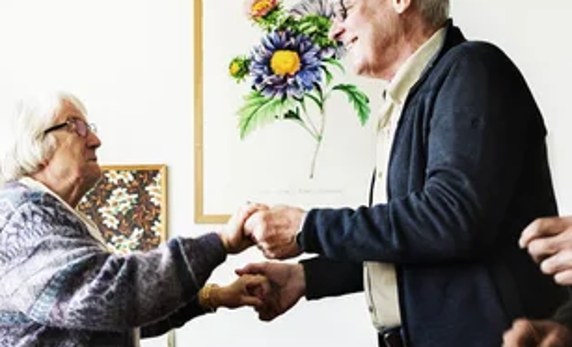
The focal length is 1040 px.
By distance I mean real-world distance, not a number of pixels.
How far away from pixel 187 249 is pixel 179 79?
1837mm

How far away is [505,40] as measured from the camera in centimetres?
357

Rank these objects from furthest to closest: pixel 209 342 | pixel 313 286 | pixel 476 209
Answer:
pixel 209 342
pixel 313 286
pixel 476 209

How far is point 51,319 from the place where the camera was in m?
1.82

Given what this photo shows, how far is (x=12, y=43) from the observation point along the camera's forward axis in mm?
3708

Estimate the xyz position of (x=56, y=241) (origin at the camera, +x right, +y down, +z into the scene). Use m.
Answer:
(-0.42, 0.12, 1.88)

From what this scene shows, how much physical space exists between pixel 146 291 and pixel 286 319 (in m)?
1.71

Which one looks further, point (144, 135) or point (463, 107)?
point (144, 135)

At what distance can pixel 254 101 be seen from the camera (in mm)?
3599

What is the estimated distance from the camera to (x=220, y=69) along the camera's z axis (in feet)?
11.9

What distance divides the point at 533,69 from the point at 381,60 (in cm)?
180

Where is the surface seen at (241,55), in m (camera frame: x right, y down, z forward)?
(-0.16, -0.41, 3.62)

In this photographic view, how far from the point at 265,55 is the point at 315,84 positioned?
21 cm

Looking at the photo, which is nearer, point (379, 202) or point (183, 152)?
point (379, 202)

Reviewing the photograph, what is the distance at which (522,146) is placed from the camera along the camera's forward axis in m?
1.66

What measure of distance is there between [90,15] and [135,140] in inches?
19.5

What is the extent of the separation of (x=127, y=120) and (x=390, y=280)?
82.0 inches

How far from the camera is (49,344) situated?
6.14 feet

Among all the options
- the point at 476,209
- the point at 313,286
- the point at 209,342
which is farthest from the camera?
the point at 209,342

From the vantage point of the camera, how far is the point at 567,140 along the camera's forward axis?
11.6 feet

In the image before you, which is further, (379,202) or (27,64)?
(27,64)

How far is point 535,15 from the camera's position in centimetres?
358

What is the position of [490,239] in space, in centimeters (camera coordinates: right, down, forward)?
(31, 10, 159)
